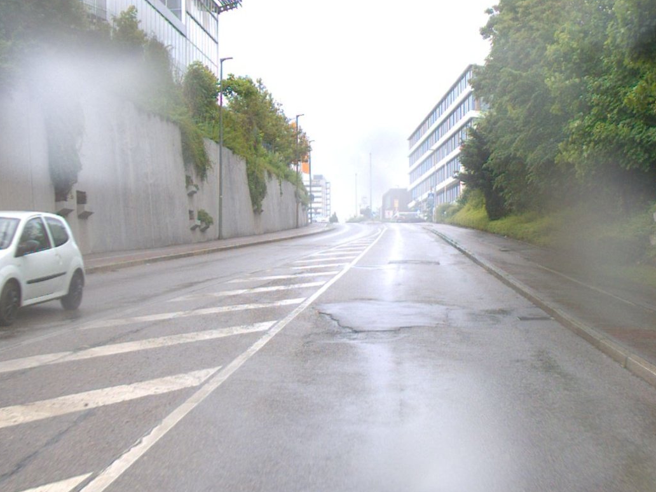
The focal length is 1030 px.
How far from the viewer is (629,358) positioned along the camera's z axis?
1052 cm

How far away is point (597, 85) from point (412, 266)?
8.96 metres

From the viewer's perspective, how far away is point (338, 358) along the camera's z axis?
10.8 metres

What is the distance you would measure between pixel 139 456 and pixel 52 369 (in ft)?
11.6

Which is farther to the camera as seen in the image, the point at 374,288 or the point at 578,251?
the point at 578,251

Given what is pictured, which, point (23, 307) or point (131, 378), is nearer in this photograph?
point (131, 378)

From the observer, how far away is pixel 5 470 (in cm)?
616

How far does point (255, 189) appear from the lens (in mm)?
57625

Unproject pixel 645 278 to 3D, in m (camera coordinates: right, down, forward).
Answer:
(6.64, 0.66, 21.21)

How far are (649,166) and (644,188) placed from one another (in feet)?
14.3

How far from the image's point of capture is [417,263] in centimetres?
2894

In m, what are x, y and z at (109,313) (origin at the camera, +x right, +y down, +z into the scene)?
(-3.16, 0.92, 15.05)

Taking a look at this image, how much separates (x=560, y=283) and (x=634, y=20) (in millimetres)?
4899

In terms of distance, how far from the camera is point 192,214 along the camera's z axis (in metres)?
44.5

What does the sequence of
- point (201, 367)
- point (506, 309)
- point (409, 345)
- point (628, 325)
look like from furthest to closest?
point (506, 309) > point (628, 325) > point (409, 345) > point (201, 367)

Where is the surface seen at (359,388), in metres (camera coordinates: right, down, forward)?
(0.27, 1.17, 8.91)

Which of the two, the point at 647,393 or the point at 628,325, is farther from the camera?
the point at 628,325

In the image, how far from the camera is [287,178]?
7369 cm

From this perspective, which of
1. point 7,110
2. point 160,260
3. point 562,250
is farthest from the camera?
point 562,250

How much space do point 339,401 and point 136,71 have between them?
29.6m

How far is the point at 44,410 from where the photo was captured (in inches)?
309

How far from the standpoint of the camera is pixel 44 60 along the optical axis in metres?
29.5

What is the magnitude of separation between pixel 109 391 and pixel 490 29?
55283 millimetres
